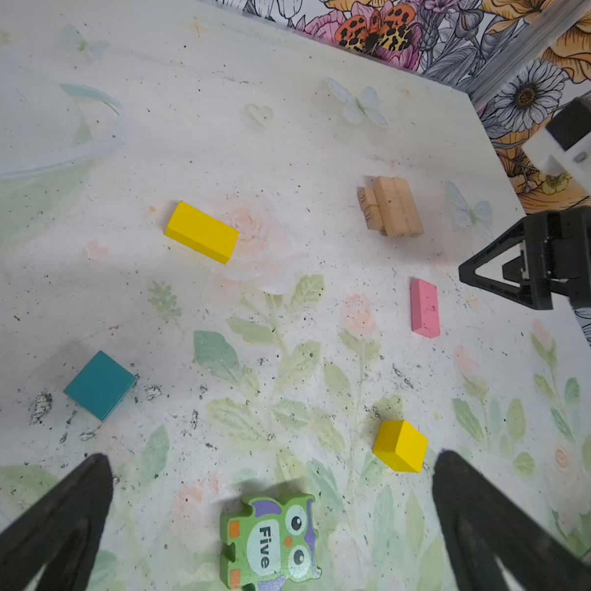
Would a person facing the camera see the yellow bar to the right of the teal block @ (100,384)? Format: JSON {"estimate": "no"}
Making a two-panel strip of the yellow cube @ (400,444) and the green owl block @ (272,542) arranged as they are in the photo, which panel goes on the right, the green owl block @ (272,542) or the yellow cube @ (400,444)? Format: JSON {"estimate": "the yellow cube"}
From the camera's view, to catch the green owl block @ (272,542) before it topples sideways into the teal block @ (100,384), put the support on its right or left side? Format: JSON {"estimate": "left"}
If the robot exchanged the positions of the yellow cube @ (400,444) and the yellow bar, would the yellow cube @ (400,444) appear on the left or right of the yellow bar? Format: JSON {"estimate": "left"}
